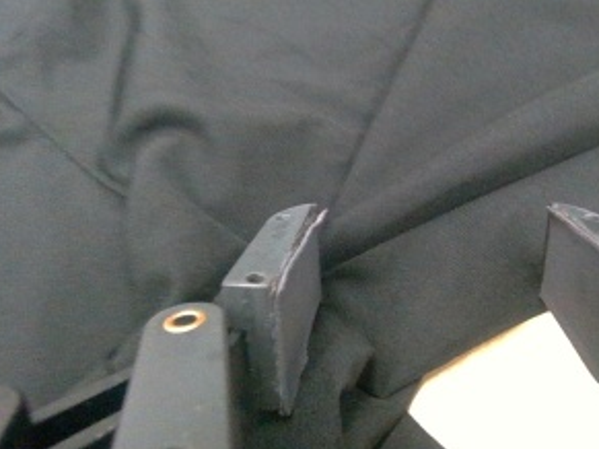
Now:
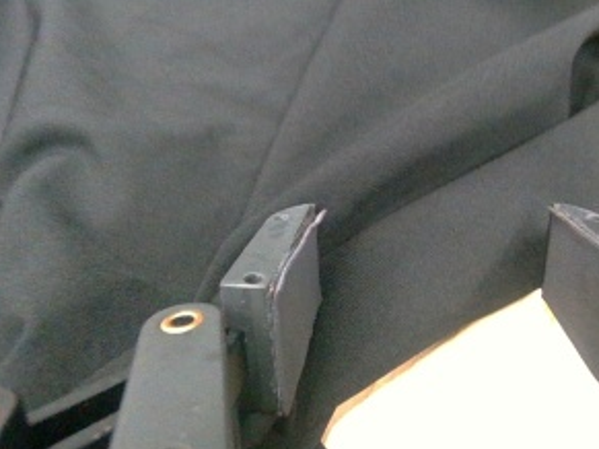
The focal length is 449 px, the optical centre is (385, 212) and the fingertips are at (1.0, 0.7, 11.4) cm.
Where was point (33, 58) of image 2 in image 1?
[135, 47]
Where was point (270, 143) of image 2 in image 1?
[360, 138]
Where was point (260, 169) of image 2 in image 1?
[352, 161]
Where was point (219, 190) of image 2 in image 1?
[313, 176]
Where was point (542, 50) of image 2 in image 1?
out of view
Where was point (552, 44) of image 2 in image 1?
out of view
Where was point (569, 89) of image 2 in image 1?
out of view
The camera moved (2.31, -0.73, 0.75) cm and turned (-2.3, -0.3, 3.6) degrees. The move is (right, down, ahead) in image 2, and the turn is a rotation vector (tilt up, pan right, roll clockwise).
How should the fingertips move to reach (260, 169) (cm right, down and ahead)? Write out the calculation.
Same point in image 1: (352, 161)
Lens distortion: small
Corrected for the turn = (352, 161) rotated by (2.3, 0.3, -3.6) degrees = (350, 145)
Disparity in x = 350 - 260 = 90 px
Pixels from centre = 350 - 385 = -35 px
Depth = (focal length · move right - pixels from centre · move ahead) / disparity = (449 · 2.31 - (-35) · 0.75) / 90 = (1037.19 - (-26.25)) / 90 = 1063.44 / 90 = 11.8 cm
Right of the camera = (x - centre x) · depth / focal length = (260 - 385) · 11.8 / 449 = -3.3 cm
Down from the camera = (y - centre y) · depth / focal length = (169 - 212) · 11.8 / 449 = -1.1 cm
From the fingertips = (right, down, depth) - fingertips = (-3.3, -1.1, 11.8) - (1.0, 0.7, 11.4) = (-4.3, -1.8, 0.4) cm
Between the fingers? maybe
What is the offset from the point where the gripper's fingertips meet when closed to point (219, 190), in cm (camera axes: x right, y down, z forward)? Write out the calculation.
Same point in image 1: (313, 176)
Lens distortion: small
Corrected for the turn = (313, 176) rotated by (2.3, 0.3, -3.6) degrees = (312, 162)
Disparity in x = 312 - 219 = 93 px
Pixels from centre = 312 - 385 = -73 px
Depth = (focal length · move right - pixels from centre · move ahead) / disparity = (449 · 2.31 - (-73) · 0.75) / 93 = (1037.19 - (-54.75)) / 93 = 1091.94 / 93 = 11.7 cm
Right of the camera = (x - centre x) · depth / focal length = (219 - 385) · 11.7 / 449 = -4.3 cm
Down from the camera = (y - centre y) · depth / focal length = (190 - 212) · 11.7 / 449 = -0.6 cm
From the fingertips = (right, down, depth) - fingertips = (-4.3, -0.6, 11.7) - (1.0, 0.7, 11.4) = (-5.3, -1.3, 0.3) cm
Between the fingers? no
